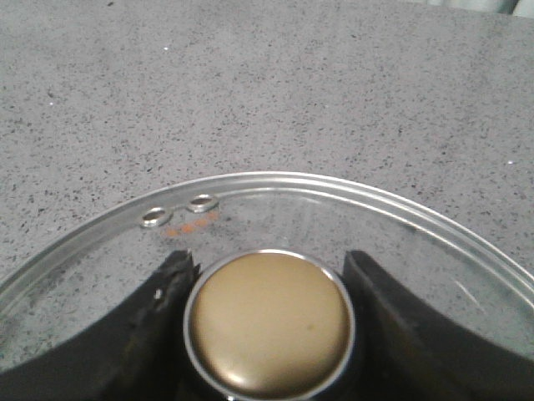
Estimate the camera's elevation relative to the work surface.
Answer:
It's 17.1 cm up.
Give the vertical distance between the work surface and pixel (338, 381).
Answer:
Its height is 7.9 cm.
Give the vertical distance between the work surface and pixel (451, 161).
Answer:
Its height is 0.0 cm.
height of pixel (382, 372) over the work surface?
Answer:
It's 8.3 cm up.
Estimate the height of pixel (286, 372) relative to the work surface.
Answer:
It's 8.3 cm up.
